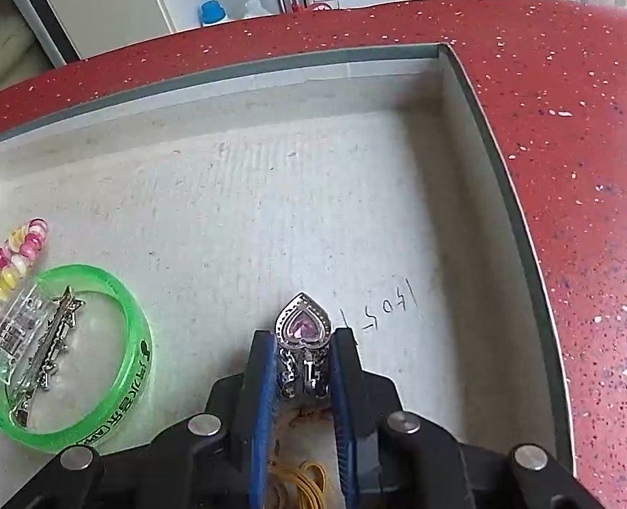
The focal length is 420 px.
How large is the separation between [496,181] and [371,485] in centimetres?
9.6

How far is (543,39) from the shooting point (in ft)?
0.683

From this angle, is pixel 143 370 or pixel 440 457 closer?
pixel 440 457

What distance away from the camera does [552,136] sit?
170 millimetres

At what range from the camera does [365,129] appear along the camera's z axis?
0.599ft

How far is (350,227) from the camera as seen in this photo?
0.158 m

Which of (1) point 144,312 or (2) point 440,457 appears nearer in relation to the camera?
(2) point 440,457

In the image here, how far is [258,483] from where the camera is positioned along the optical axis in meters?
0.072

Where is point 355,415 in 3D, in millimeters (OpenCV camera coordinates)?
(9, 34, 85)

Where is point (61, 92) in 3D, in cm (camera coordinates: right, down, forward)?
(-19.9, -12.7, 27.0)

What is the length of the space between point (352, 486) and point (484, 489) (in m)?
0.025

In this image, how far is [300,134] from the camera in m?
0.188

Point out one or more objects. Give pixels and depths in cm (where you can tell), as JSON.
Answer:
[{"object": "clear clip", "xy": [14, 340]}, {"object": "purple heart stone", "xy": [303, 327], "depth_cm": 13.4}, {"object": "green bangle", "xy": [134, 347]}, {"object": "shallow white tray", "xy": [489, 156], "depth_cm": 12.7}, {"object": "silver star barrette", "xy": [55, 333], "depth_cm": 14.3}]

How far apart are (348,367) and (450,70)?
12.6 centimetres

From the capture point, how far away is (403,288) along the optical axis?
0.466 feet

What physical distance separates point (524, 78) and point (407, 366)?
0.166 meters

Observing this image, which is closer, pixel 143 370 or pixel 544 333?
pixel 544 333

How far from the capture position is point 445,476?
6.5 centimetres
